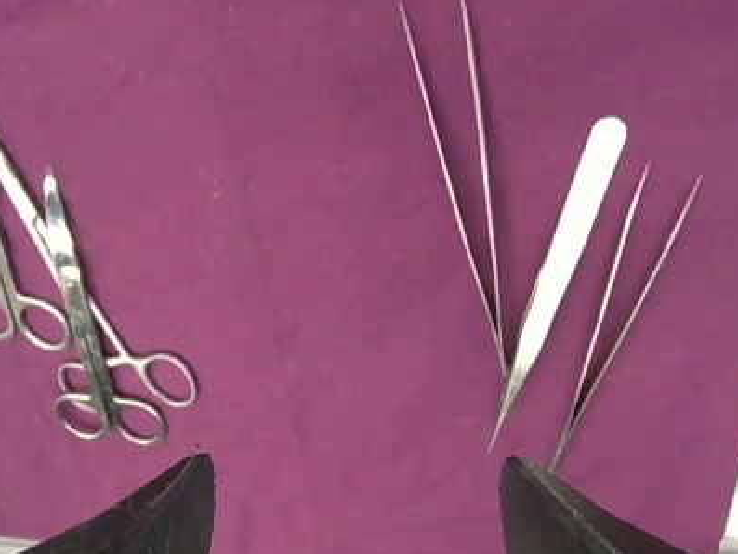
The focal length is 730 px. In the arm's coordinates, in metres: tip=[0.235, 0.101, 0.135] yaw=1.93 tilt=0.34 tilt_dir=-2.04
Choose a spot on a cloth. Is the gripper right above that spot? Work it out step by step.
Cloth: pixel (209, 79)
Spot straight below the gripper: (444, 221)
Offset right in the picture ≈ -0.078 m
Offset up in the picture ≈ 0.042 m
Picture right, in the arm's axes = (cos(yaw), sin(yaw)) = (cos(1.93), sin(1.93)) = (-0.352, 0.936)
Picture up, in the arm's axes = (-sin(yaw), cos(yaw)) = (-0.936, -0.352)
Move = offset right * picture right + offset up * picture up = -0.078 * (-0.352, 0.936) + 0.042 * (-0.936, -0.352) = (-0.012, -0.088) m
Target = tip + move = (0.235, 0.101) + (-0.012, -0.088) = (0.223, 0.013) m
Distance to move = sqrt((-0.012)^2 + (-0.088)^2) = 0.089 m
Lined up (within 0.02 m)? 0.089 >= 0.02, so no
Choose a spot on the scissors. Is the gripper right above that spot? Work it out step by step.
Scissors: pixel (2, 294)
Spot straight below the gripper: (444, 221)
Offset right in the picture ≈ -0.187 m
Offset up in the picture ≈ -0.052 m
Picture right, in the arm's axes = (cos(yaw), sin(yaw)) = (cos(1.93), sin(1.93)) = (-0.352, 0.936)
Picture up, in the arm's axes = (-sin(yaw), cos(yaw)) = (-0.936, -0.352)
Move = offset right * picture right + offset up * picture up = -0.187 * (-0.352, 0.936) + (-0.052) * (-0.936, -0.352) = (0.114, -0.157) m
Target = tip + move = (0.235, 0.101) + (0.114, -0.157) = (0.349, -0.056) m
Distance to move = sqrt(0.114^2 + (-0.157)^2) = 0.194 m
Lined up (within 0.02 m)? 0.194 >= 0.02, so no
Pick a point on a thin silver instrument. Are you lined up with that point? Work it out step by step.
Thin silver instrument: pixel (60, 246)
Spot straight below the gripper: (444, 221)
Offset right in the picture ≈ -0.150 m
Offset up in the picture ≈ -0.024 m
Picture right, in the arm's axes = (cos(yaw), sin(yaw)) = (cos(1.93), sin(1.93)) = (-0.352, 0.936)
Picture up, in the arm's axes = (-sin(yaw), cos(yaw)) = (-0.936, -0.352)
Move = offset right * picture right + offset up * picture up = -0.150 * (-0.352, 0.936) + (-0.024) * (-0.936, -0.352) = (0.075, -0.132) m
Target = tip + move = (0.235, 0.101) + (0.075, -0.132) = (0.310, -0.031) m
Distance to move = sqrt(0.075^2 + (-0.132)^2) = 0.152 m
Lined up (within 0.02 m)? 0.152 >= 0.02, so no
